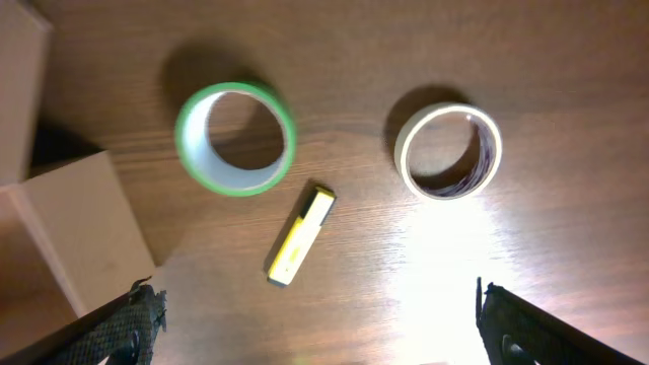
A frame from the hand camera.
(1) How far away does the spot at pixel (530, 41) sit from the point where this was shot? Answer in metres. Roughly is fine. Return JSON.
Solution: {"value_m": 0.28}
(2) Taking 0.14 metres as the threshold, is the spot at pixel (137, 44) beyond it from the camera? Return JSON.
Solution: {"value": true}
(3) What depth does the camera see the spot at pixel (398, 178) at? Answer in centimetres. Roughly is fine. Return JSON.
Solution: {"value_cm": 32}
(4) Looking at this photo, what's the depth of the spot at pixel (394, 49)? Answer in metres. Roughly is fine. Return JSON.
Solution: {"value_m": 0.28}
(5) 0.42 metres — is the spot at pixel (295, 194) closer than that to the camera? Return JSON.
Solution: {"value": true}
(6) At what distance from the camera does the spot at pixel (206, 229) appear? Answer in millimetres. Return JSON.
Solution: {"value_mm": 333}
